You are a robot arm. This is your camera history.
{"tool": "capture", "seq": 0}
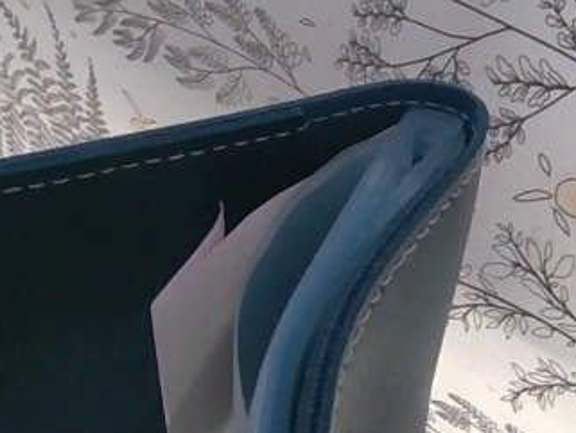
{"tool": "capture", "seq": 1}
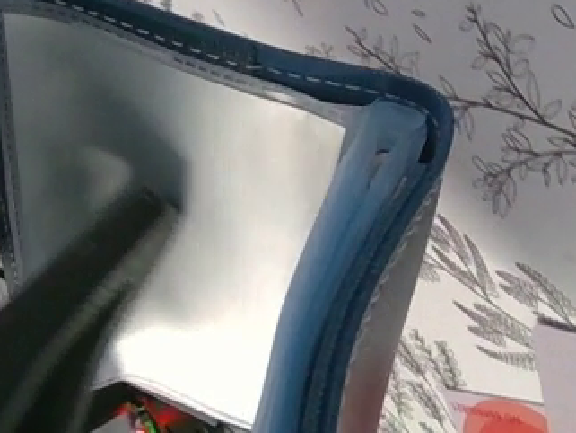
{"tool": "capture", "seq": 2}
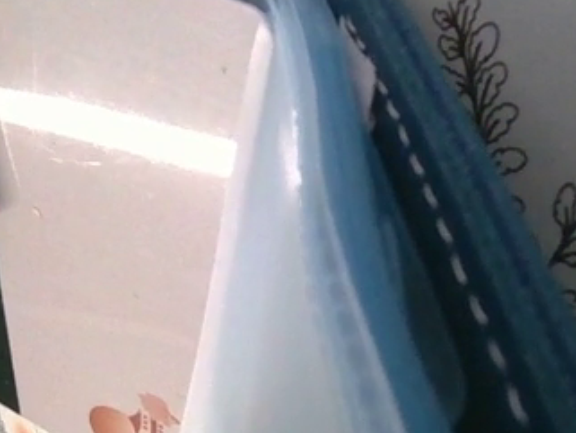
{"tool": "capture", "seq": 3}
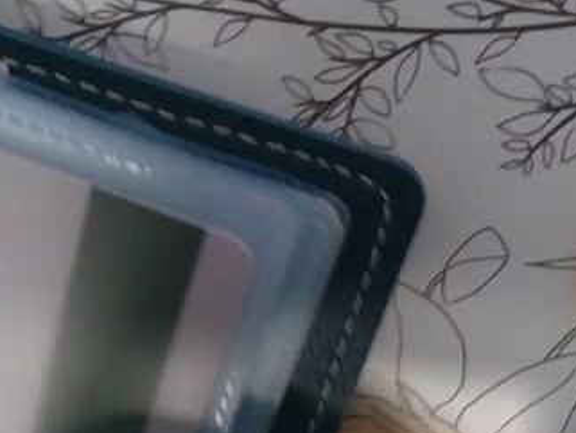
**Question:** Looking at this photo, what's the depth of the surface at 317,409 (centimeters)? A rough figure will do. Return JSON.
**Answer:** {"value_cm": 9}

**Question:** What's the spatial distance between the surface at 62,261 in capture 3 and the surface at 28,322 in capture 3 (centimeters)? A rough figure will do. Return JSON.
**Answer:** {"value_cm": 1}

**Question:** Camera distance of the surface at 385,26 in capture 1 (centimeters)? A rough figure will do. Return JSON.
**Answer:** {"value_cm": 19}

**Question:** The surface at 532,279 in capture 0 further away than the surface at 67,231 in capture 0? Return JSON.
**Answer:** {"value": true}

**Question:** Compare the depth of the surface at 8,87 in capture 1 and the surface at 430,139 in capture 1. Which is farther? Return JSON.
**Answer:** {"value": "surface at 8,87 in capture 1"}

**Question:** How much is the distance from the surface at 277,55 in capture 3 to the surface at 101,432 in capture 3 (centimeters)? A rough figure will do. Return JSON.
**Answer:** {"value_cm": 5}

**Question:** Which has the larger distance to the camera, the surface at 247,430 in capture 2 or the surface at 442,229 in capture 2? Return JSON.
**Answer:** {"value": "surface at 247,430 in capture 2"}

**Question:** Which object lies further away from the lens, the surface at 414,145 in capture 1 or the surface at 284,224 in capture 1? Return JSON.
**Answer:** {"value": "surface at 284,224 in capture 1"}

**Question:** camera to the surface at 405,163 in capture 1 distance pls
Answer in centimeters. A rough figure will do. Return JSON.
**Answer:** {"value_cm": 10}

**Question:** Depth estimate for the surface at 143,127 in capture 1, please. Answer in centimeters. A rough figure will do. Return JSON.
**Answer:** {"value_cm": 13}

